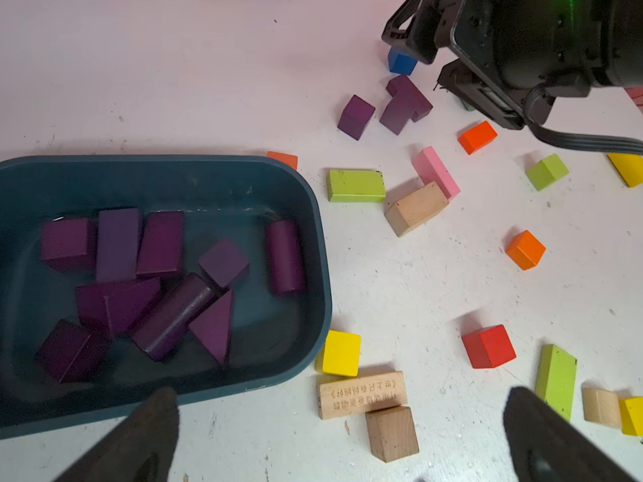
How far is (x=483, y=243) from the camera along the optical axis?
1.232ft

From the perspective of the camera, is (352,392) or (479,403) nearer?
(352,392)

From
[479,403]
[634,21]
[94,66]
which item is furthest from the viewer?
[94,66]

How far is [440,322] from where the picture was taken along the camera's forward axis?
0.334m

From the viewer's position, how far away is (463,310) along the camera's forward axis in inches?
13.48

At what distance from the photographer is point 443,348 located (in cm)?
32.6

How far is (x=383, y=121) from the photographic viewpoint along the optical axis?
0.401m

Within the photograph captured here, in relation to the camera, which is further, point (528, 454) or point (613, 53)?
point (613, 53)

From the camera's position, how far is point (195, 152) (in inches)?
13.48

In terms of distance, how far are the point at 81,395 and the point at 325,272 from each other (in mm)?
188

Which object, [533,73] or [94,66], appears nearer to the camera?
[533,73]

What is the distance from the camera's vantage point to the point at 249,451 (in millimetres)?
269

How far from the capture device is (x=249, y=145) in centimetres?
35.8

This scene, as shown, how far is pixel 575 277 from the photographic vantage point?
386mm

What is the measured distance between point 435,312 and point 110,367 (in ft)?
0.918

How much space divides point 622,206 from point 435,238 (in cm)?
30.4

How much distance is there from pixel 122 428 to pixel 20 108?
366 mm

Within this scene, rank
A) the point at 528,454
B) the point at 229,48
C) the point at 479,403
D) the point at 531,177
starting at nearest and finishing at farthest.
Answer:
the point at 528,454 < the point at 479,403 < the point at 229,48 < the point at 531,177

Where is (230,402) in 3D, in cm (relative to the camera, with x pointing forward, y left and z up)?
(27.6, 7.0, -11.7)

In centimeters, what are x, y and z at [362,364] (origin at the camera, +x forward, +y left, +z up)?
(30.6, -3.8, -10.2)

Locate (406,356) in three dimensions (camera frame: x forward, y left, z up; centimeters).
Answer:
(31.6, -8.0, -10.0)

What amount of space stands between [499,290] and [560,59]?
258 millimetres

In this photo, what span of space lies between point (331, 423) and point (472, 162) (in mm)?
324
